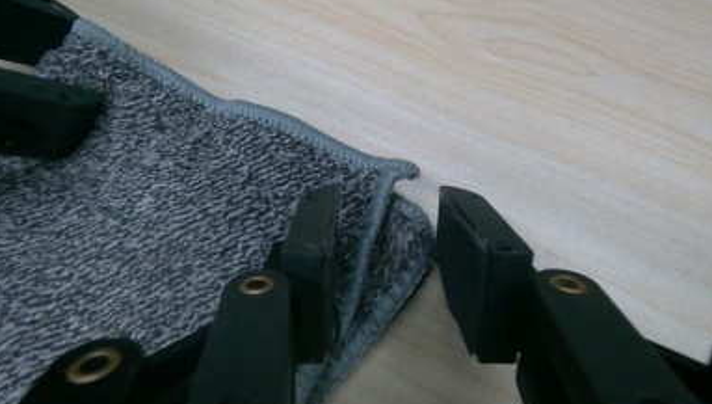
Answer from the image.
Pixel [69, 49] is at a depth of 12 cm.
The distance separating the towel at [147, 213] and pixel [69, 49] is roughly 6 cm.
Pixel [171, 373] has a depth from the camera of 6 cm.
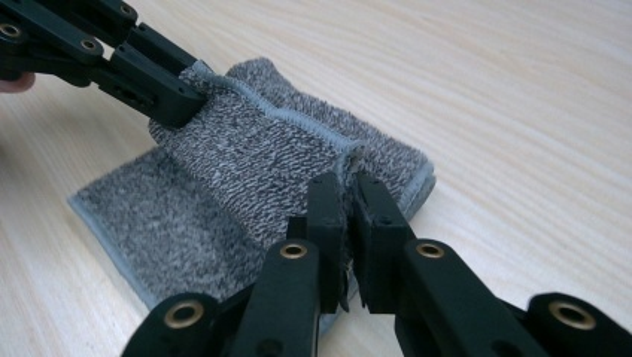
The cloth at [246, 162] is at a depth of 11 cm.
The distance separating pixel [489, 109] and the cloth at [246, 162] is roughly 18 cm.
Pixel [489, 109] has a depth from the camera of 22 cm.
